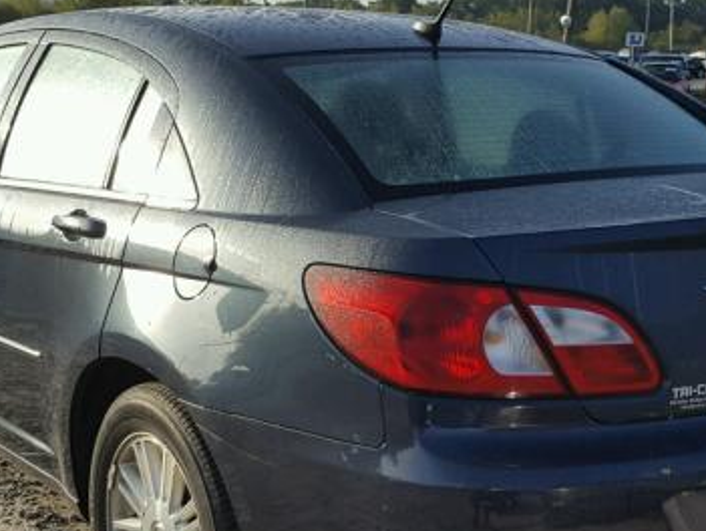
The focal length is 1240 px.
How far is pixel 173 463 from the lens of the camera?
282 centimetres

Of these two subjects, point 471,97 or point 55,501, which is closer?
point 471,97

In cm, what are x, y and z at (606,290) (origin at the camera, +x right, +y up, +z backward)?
(48, -5, -233)

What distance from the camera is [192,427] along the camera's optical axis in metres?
2.69

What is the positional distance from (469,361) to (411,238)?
267mm

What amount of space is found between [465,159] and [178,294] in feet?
2.41

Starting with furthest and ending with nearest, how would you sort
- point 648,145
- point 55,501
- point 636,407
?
point 55,501
point 648,145
point 636,407

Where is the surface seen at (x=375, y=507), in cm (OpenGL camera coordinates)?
(4, -45, -230)

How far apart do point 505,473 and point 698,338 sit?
0.48 metres

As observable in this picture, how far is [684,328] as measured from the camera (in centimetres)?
237

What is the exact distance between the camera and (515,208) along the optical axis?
2.58 m

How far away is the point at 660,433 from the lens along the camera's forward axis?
2315 millimetres

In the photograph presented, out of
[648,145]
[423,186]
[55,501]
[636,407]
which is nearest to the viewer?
[636,407]

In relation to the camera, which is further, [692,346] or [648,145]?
[648,145]

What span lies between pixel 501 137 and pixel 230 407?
0.99 m

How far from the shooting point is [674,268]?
239 cm

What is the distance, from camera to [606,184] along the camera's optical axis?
2.84m

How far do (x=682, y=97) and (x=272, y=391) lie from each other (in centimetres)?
188

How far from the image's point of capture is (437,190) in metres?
2.73

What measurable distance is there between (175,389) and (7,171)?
125 centimetres

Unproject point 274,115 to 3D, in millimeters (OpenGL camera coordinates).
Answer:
(-177, 337, -2818)

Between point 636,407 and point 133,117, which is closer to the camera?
point 636,407

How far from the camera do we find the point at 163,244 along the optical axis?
2836 millimetres
